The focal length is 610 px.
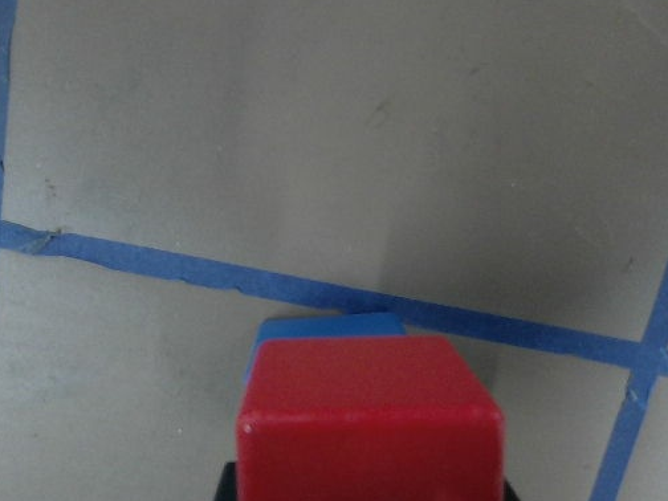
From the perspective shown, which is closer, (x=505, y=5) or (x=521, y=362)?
(x=505, y=5)

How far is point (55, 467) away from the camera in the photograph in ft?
0.74

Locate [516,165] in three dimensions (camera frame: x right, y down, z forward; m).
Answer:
(0.062, -0.029, 0.210)

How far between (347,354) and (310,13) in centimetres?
11.4

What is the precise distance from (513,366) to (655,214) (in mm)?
72

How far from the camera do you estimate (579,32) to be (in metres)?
0.20

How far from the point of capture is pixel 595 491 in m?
0.23

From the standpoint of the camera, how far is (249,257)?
8.36 inches

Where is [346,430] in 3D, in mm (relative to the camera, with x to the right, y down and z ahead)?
(2, 33, 112)

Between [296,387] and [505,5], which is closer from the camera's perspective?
[296,387]

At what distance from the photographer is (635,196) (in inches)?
8.40

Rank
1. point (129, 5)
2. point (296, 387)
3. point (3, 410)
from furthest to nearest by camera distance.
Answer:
point (3, 410)
point (129, 5)
point (296, 387)

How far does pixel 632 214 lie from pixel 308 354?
0.13m

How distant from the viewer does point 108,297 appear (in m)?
0.21

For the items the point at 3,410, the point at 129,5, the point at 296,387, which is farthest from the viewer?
the point at 3,410

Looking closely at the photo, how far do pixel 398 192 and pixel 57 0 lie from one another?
0.414ft

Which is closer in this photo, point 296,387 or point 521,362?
point 296,387

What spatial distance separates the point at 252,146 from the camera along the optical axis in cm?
20.5

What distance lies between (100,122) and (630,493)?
9.32 inches

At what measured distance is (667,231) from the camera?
216mm

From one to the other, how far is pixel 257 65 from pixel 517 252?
0.357 ft

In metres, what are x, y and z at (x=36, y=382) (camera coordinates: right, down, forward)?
(-0.108, 0.048, 0.218)

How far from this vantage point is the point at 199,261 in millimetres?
212
